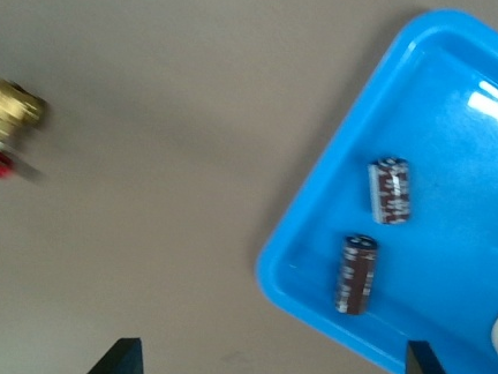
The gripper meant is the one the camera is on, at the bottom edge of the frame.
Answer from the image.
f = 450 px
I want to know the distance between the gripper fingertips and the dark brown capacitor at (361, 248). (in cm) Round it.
About 20 cm.

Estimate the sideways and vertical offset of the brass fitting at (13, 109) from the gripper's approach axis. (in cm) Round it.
22 cm to the left, 11 cm up.

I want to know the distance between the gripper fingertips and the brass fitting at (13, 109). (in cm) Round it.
About 32 cm.

